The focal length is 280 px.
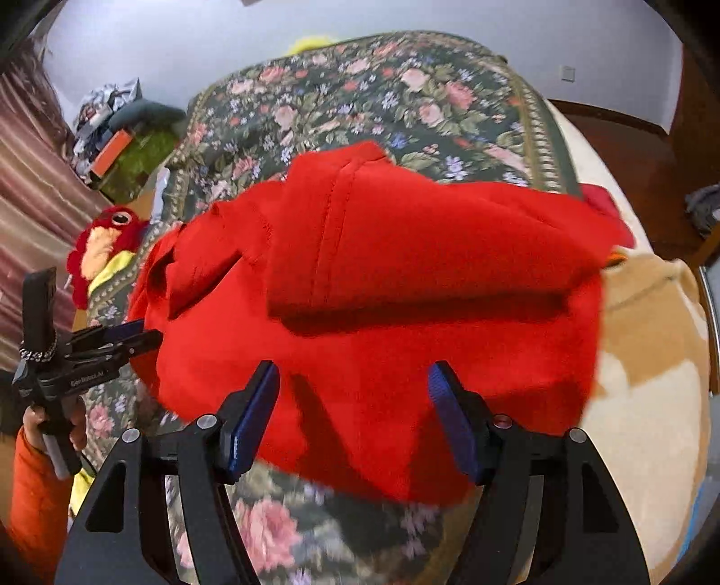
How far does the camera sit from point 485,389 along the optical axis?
0.385 feet

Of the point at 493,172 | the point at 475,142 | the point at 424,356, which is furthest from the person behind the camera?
the point at 475,142

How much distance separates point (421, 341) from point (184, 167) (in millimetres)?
573

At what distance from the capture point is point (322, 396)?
0.462ft

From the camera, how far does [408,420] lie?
0.414 ft

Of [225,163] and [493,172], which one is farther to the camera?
[225,163]

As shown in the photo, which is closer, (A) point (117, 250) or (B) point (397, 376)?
(B) point (397, 376)

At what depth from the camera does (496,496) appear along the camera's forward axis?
0.145 ft

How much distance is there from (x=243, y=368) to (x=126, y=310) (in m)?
0.388

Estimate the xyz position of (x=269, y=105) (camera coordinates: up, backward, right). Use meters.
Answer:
(0.359, -0.407, -0.153)

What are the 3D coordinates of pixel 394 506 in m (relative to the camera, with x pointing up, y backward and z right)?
(-0.117, -0.122, 0.024)

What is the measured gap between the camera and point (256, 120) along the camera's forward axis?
1.341ft

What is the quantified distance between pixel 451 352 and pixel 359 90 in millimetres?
397

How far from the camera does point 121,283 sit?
0.398 meters

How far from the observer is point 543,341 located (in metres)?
0.114

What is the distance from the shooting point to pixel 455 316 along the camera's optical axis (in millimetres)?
132

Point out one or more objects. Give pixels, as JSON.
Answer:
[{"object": "orange sleeve", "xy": [32, 495]}, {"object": "tan blanket", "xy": [648, 360]}]

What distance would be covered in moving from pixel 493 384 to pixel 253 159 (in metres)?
0.511
